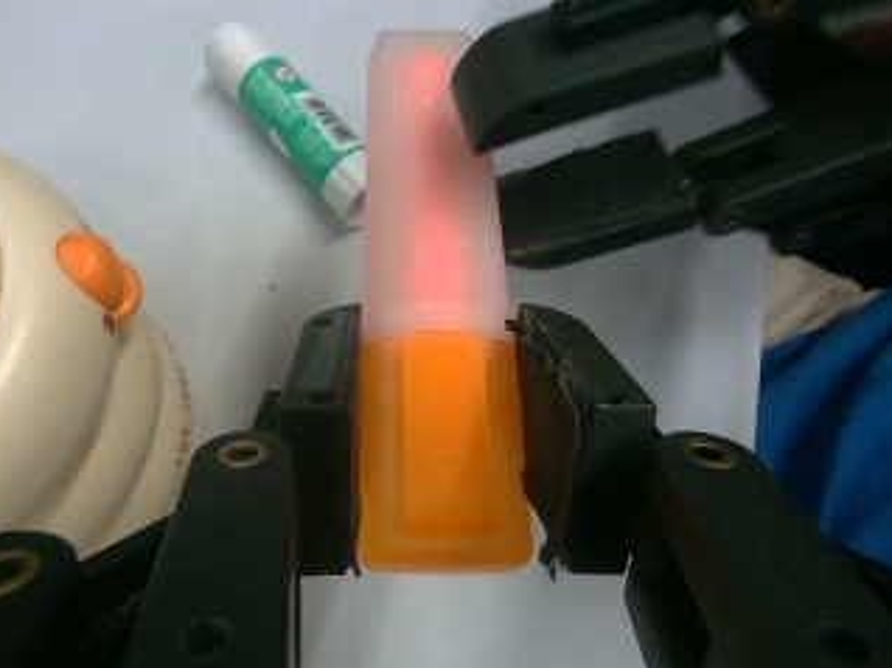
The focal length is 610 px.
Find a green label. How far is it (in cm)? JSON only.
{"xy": [284, 105], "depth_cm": 22.7}
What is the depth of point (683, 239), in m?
0.24
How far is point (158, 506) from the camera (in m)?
0.17
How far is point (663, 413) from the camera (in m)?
0.21
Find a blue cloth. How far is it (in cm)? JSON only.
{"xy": [865, 413], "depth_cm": 22.3}
